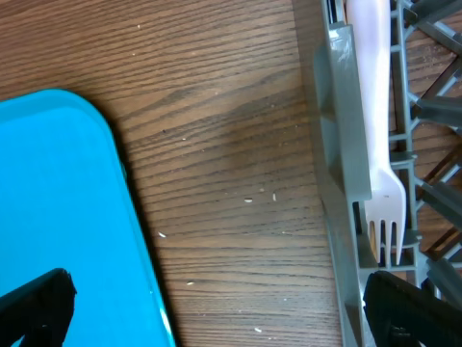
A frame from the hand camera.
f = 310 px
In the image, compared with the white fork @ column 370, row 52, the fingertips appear lower.
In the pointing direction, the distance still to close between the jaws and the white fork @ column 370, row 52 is 11.0 cm.
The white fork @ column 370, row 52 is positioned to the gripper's right.
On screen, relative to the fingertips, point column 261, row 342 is lower.
